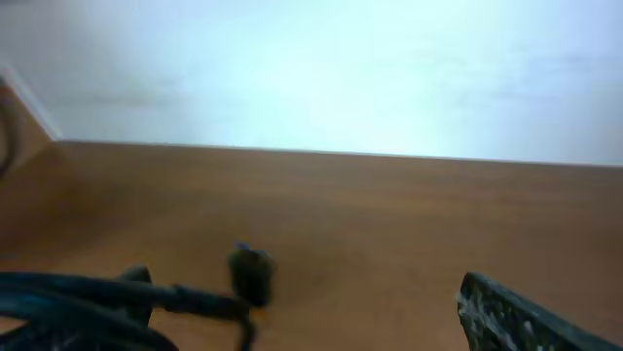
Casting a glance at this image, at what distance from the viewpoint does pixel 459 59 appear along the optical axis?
49.5cm

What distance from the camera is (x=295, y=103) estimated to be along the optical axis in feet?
2.08

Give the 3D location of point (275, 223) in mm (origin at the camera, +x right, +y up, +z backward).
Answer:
(-58, -87, -554)

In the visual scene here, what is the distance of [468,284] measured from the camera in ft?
0.30

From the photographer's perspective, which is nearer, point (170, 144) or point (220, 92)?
point (220, 92)

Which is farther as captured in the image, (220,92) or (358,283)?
(220,92)

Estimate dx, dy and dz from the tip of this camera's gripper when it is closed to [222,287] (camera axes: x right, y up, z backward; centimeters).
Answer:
(-12.9, -13.3, -37.5)

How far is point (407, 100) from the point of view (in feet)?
1.85

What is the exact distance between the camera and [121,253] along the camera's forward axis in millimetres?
554

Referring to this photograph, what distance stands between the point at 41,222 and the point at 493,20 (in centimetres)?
91.5

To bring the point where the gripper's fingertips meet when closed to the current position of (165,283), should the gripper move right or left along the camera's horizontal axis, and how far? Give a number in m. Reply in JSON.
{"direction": "left", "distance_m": 0.224}

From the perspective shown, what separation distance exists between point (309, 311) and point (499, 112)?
0.45 metres

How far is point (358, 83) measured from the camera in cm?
56.8

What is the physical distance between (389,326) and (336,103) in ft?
1.29

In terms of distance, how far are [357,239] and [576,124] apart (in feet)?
1.31

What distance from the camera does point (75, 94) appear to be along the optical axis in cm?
80.1

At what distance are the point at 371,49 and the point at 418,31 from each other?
7.6cm

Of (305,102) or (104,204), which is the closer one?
(305,102)

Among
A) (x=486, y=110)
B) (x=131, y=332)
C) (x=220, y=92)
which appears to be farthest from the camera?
(x=220, y=92)

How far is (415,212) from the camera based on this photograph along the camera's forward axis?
0.52 meters

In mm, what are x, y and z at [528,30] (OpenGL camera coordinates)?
(312, 204, -446)

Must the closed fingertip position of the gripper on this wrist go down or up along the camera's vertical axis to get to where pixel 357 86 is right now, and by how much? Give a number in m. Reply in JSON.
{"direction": "up", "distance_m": 0.194}

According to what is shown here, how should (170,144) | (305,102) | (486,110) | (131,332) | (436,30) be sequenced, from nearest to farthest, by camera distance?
(131,332) → (436,30) → (486,110) → (305,102) → (170,144)

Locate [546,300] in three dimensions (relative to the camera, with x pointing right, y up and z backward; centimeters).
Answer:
(29.0, -15.4, -38.2)

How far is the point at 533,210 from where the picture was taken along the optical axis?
0.49 m

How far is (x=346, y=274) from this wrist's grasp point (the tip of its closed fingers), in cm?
38.0

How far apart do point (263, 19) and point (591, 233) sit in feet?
1.97
